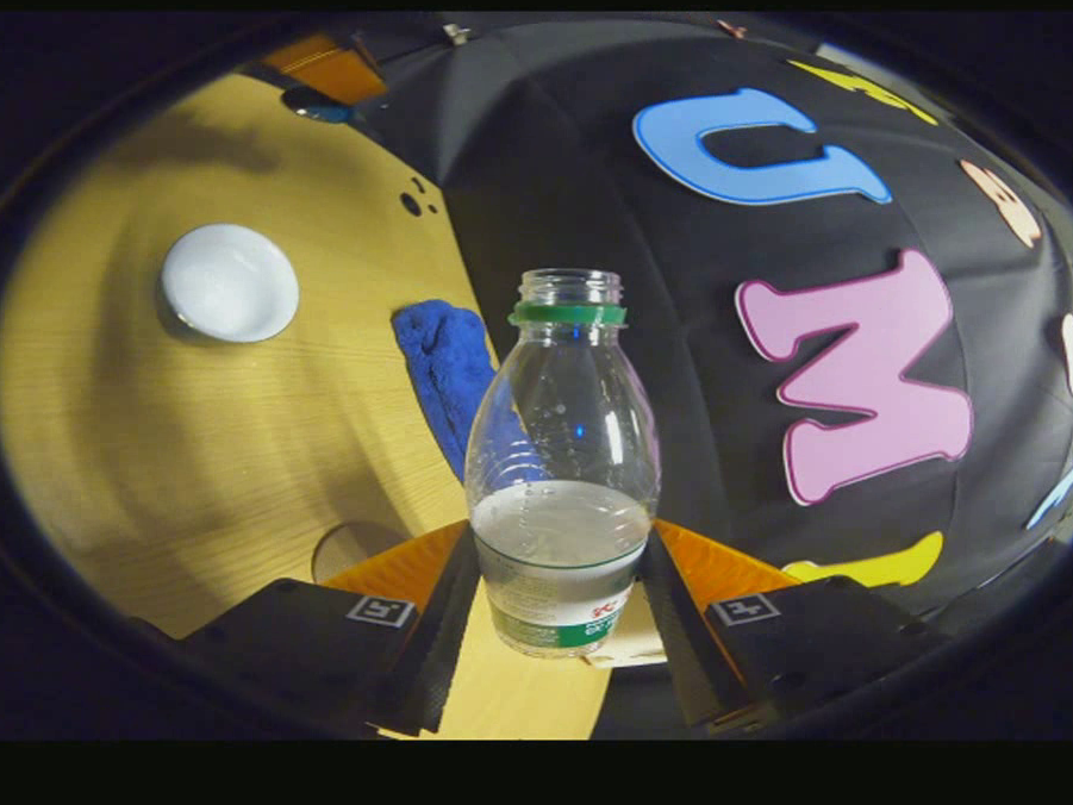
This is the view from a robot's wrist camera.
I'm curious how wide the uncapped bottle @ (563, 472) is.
5.8 centimetres

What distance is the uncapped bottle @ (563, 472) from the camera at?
9.9 centimetres

